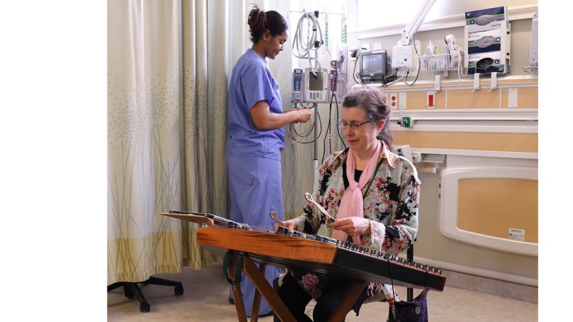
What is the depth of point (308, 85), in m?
3.57
